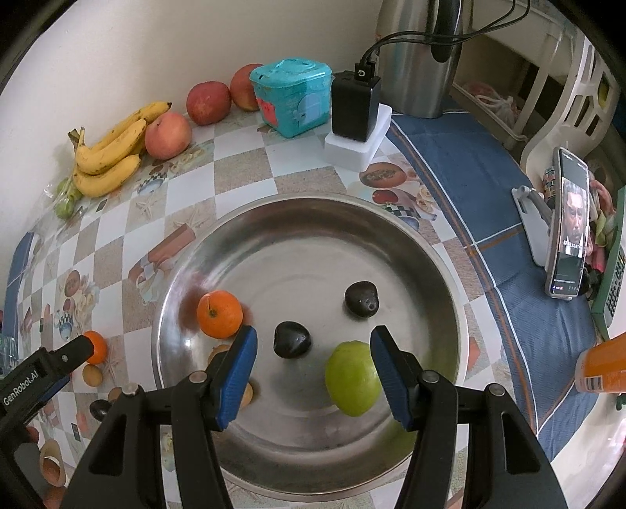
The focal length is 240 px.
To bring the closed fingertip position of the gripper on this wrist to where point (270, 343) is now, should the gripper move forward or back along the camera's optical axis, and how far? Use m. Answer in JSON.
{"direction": "forward", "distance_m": 0.049}

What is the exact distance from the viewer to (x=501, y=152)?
0.819 ft

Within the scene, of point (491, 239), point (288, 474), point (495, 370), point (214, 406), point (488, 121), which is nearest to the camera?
point (214, 406)

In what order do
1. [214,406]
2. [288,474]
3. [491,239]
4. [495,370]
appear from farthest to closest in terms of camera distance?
1. [491,239]
2. [495,370]
3. [288,474]
4. [214,406]

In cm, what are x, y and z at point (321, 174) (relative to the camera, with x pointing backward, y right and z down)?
(-23.8, 1.0, -9.9)

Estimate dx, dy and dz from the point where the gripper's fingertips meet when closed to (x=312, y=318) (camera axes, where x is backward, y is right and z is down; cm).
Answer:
(-5.4, -0.1, 0.2)

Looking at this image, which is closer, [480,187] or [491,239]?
[491,239]

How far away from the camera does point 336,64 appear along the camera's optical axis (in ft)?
1.06

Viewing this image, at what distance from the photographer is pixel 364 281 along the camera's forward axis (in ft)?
0.62

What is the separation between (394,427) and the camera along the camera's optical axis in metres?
0.14

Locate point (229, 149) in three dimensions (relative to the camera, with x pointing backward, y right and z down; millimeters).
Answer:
(-265, -104, -151)

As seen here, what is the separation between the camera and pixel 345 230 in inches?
7.70

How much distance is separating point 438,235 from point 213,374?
0.691 ft

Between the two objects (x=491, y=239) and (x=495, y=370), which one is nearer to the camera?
(x=495, y=370)

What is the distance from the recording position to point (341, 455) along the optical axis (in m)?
0.14

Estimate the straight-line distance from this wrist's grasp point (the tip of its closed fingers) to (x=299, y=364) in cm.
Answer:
5.5

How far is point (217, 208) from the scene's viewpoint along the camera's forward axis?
22.8cm

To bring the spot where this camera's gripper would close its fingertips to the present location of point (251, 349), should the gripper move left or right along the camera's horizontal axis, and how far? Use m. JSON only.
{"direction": "left", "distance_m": 0.029}

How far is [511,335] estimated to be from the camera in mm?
159

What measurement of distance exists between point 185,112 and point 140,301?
1.112 ft

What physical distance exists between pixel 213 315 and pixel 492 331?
23.1 cm

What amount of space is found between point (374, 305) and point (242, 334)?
0.319ft

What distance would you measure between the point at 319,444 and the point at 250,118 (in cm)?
39.3

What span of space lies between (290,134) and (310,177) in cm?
7.6

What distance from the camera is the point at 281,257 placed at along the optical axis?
201 mm

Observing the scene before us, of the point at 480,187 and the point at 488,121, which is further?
the point at 488,121

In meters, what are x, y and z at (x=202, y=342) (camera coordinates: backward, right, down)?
(-0.177, -0.091, 0.060)
